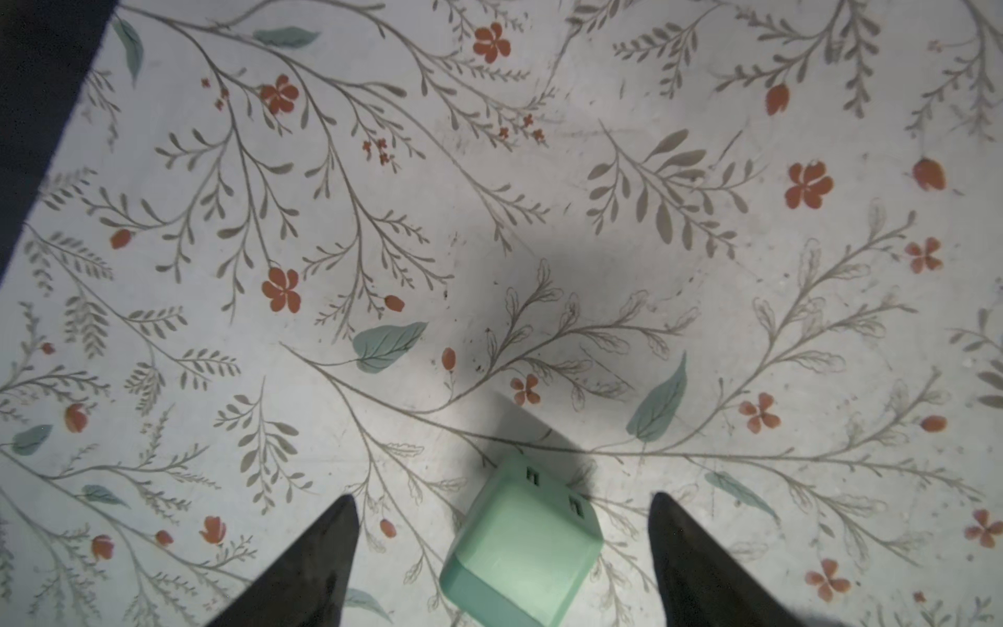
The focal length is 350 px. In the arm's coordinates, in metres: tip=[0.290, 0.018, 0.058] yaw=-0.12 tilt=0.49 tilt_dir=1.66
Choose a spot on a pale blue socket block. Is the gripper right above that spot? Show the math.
Pale blue socket block: pixel (524, 552)
Spot straight below the gripper: (506, 476)
Offset right in the picture ≈ 0.007 m
Offset up in the picture ≈ -0.022 m
Picture right, in the arm's axes = (cos(yaw), sin(yaw)) = (cos(-0.12), sin(-0.12)) = (0.993, -0.120)
Picture up, in the arm's axes = (-sin(yaw), cos(yaw)) = (0.120, 0.993)
Move = offset right × picture right + offset up × picture up = 0.007 × (0.993, -0.120) + (-0.022) × (0.120, 0.993) = (0.004, -0.023) m
Goal = tip + move = (0.290, 0.018) + (0.004, -0.023) = (0.294, -0.005) m
Length of the move = √(0.004² + (-0.023)²) = 0.023 m
Lined up (within 0.02 m)? 0.023 ≥ 0.02, so no
